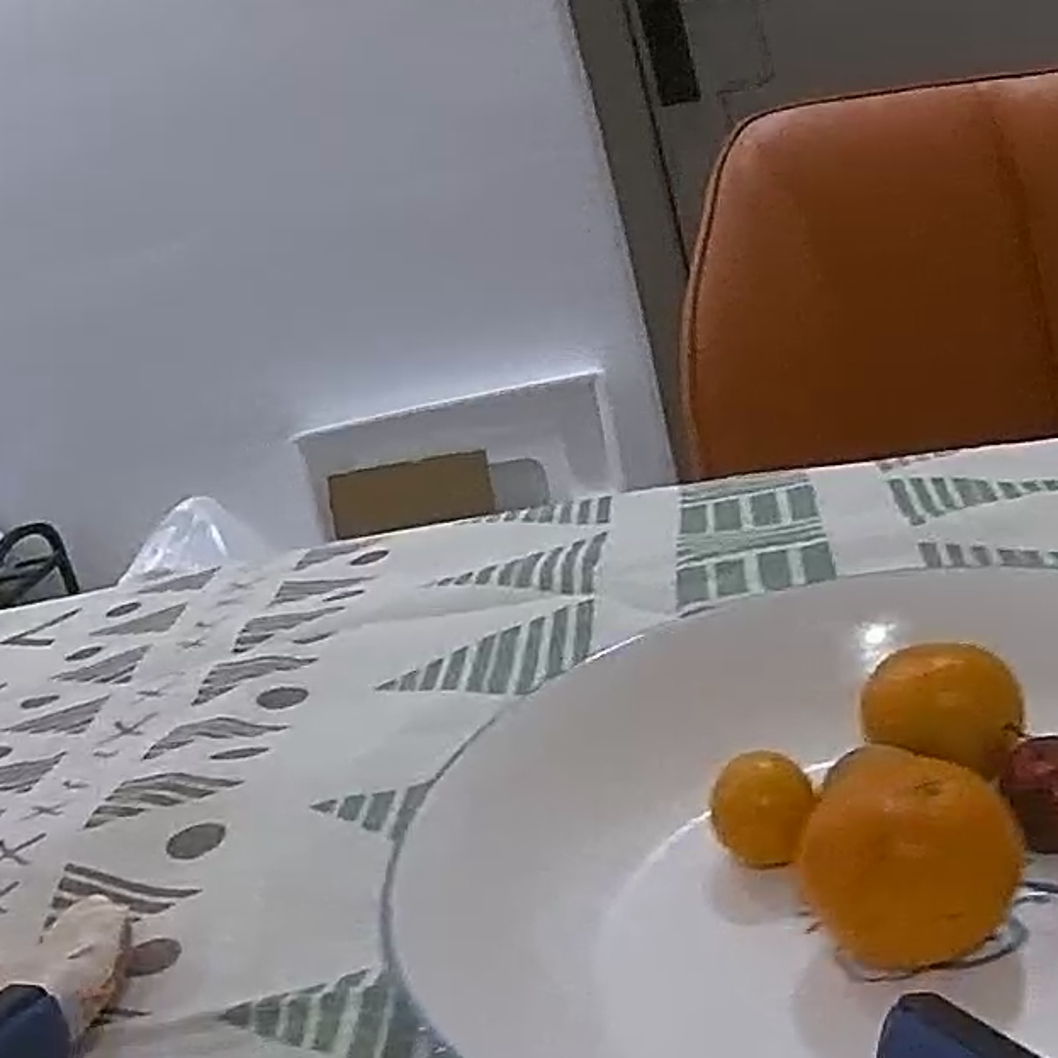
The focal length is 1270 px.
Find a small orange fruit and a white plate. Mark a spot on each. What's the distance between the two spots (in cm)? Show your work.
Small orange fruit: at (765, 795), depth ≈ 27.1 cm
White plate: at (651, 996), depth ≈ 24.9 cm
Offset across the image ≈ 4.8 cm
Depth offset = 27.1 − 24.9 = 2.2 cm
Straight-line distance = √(offset across the image² + depth offset²) = √(4.8² + 2.2²) = 5.3 cm
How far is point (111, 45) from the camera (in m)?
1.644
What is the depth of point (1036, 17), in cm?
136.1
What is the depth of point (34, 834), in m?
0.378
